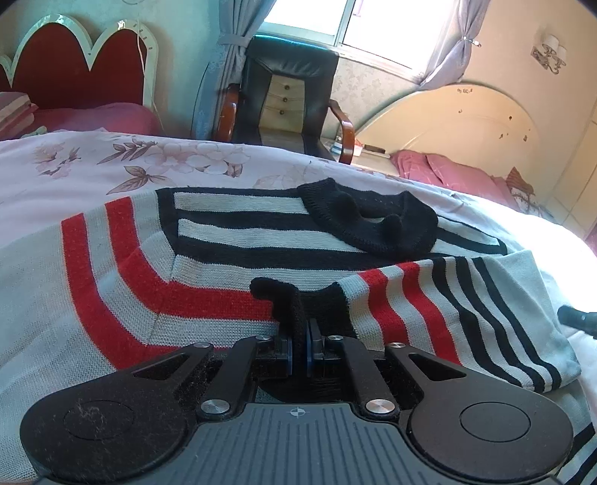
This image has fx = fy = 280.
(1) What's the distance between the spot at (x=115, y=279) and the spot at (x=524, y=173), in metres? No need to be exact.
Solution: 2.58 metres
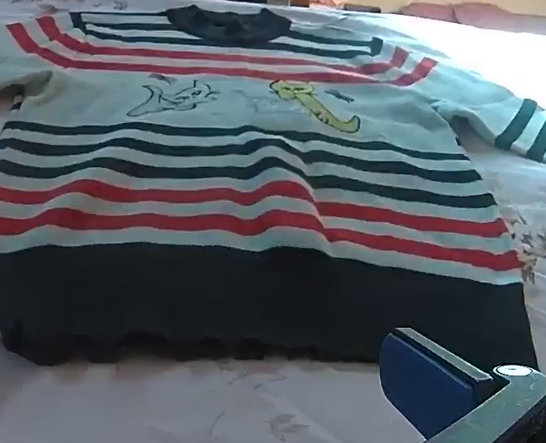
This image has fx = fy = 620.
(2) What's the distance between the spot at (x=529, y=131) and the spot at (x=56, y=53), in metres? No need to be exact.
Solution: 0.54 metres
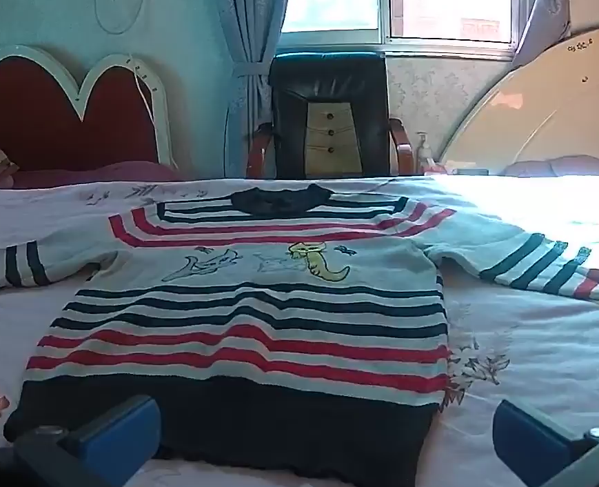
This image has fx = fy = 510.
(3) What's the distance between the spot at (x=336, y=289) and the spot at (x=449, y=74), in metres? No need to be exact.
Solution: 1.65 metres
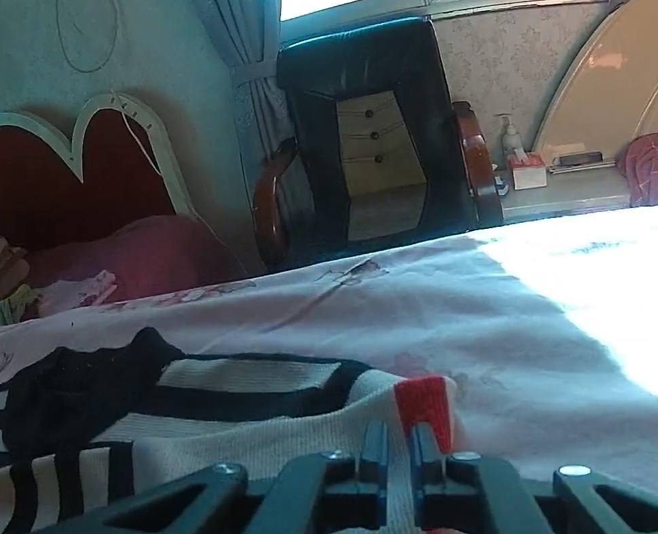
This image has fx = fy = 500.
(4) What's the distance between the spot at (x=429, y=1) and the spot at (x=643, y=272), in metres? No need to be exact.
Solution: 1.32 metres
